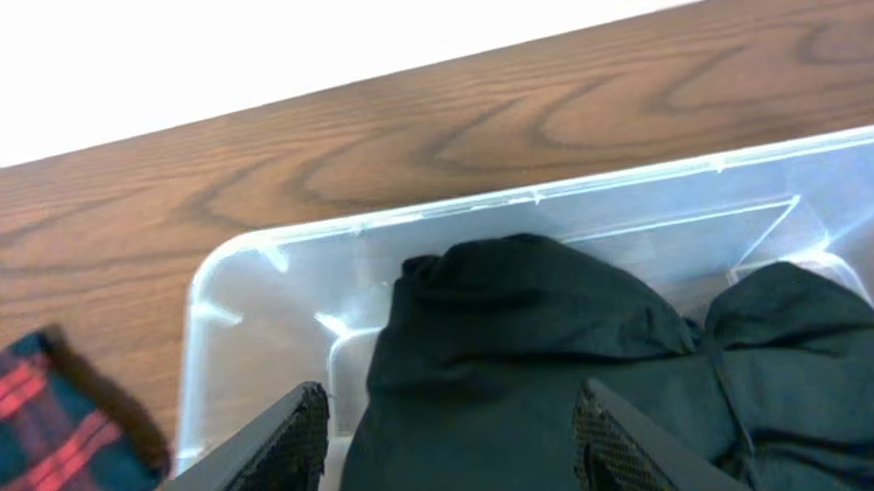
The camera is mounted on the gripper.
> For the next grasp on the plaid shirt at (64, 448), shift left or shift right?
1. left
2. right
1. left
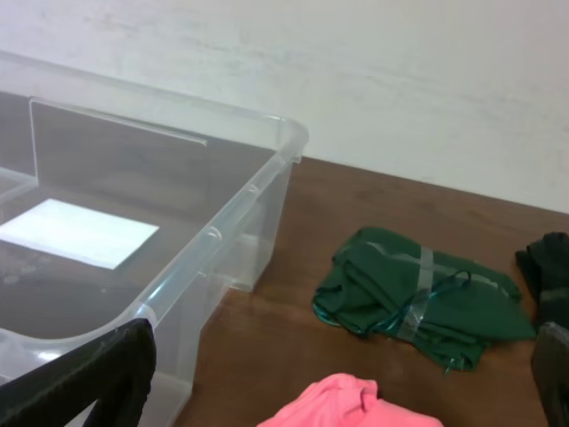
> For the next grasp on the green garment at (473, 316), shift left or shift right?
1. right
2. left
1. right
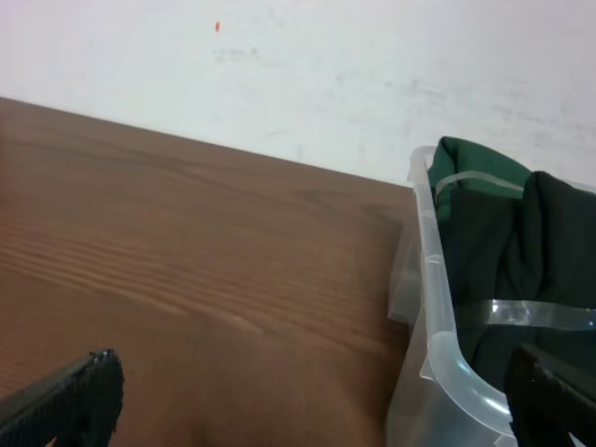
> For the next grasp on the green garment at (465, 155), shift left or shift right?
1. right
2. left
1. right
